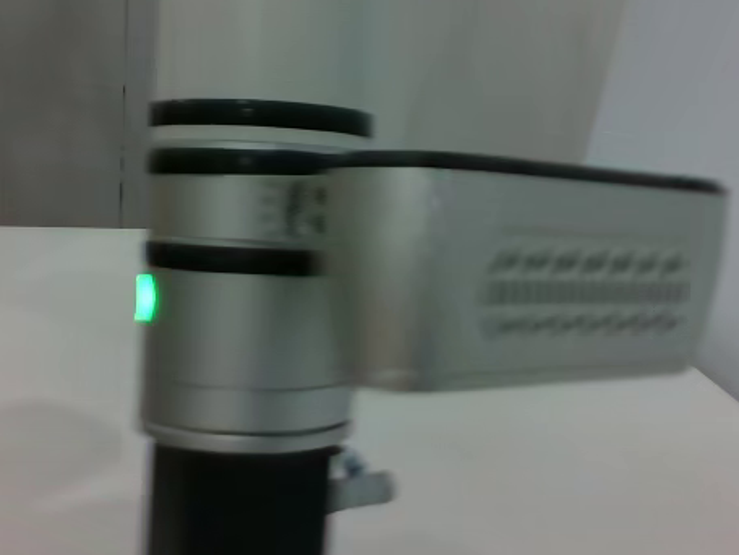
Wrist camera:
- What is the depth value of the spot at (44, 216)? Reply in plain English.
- The spot at (44, 216) has a depth from the camera of 1.794 meters.
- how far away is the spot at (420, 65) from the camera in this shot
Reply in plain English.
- The camera's distance to the spot at (420, 65) comes out to 1.266 meters.
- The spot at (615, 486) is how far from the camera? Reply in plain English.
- Measured from the camera, the spot at (615, 486) is 0.535 meters away.
